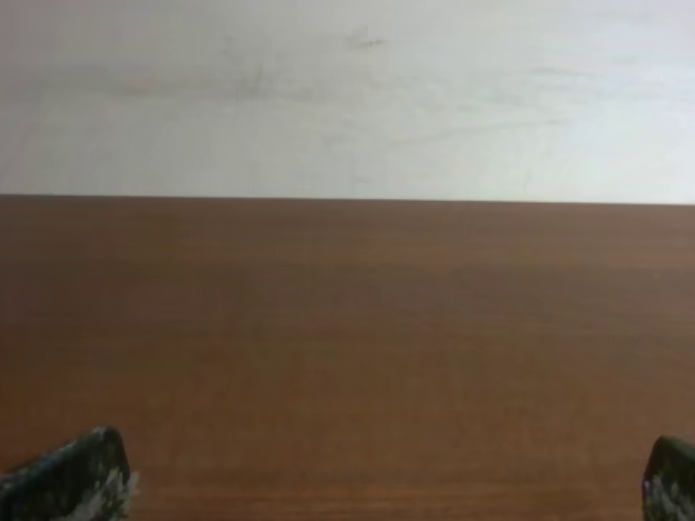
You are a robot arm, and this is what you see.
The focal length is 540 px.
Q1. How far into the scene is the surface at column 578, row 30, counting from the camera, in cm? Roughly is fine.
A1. 52 cm.

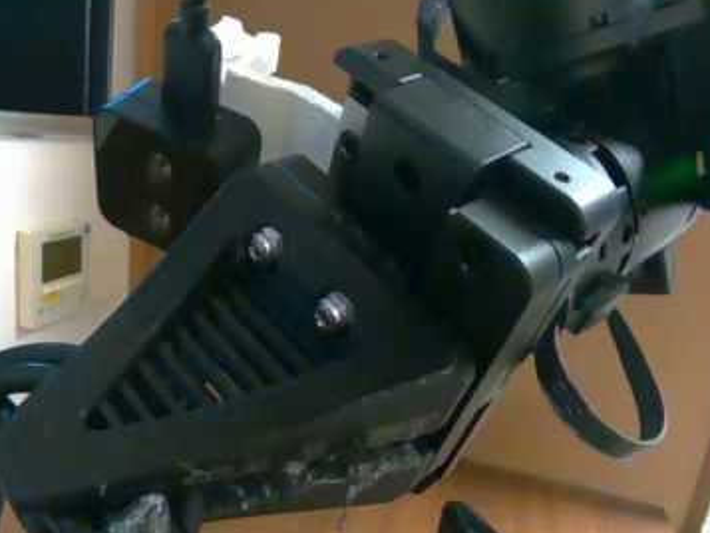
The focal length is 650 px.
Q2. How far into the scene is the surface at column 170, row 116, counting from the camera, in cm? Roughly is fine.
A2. 18 cm.

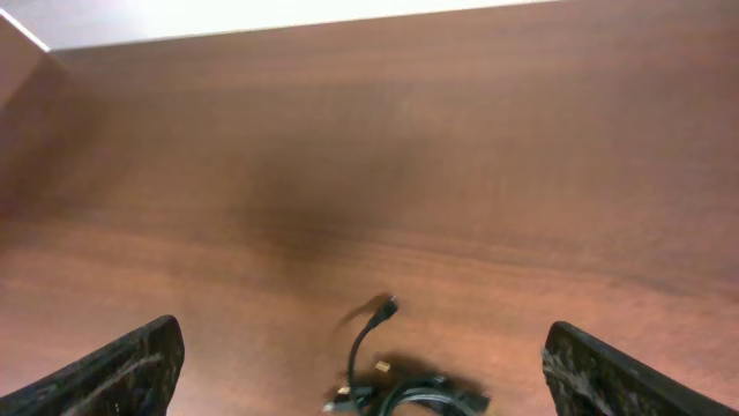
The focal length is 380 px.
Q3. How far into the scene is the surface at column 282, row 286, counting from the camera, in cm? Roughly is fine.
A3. 44 cm.

